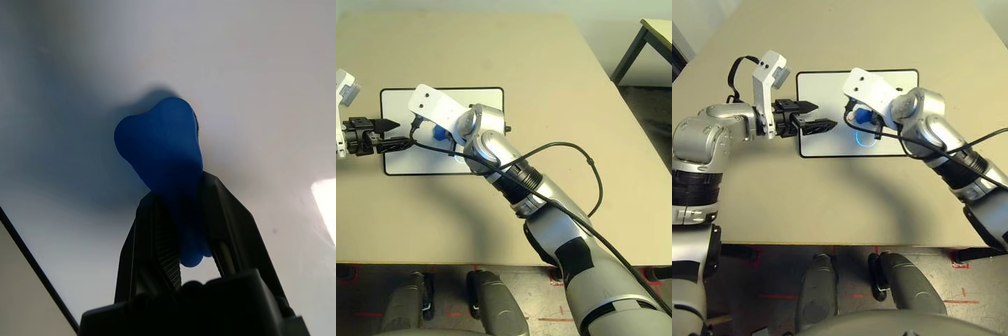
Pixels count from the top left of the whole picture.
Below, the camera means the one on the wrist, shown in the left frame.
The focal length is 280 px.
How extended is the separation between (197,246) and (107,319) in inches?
2.65

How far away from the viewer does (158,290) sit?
3.60 inches

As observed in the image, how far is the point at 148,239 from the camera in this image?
0.10 metres

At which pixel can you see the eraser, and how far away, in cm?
[162,157], 12.2 cm

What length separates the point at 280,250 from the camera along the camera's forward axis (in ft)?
0.54

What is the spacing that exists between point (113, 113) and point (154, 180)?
40 millimetres

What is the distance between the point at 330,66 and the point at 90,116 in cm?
11.2

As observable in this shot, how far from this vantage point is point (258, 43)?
115 mm

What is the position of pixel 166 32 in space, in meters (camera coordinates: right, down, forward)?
(-0.001, -0.058, 0.117)

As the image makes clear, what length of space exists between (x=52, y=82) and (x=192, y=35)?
6.9 cm

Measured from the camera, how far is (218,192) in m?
0.11

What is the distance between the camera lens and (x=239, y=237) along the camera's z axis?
0.285 feet

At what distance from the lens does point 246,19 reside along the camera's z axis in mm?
111

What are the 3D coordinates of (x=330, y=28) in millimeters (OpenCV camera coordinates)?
(67, -57, 110)

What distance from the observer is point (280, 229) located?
157mm
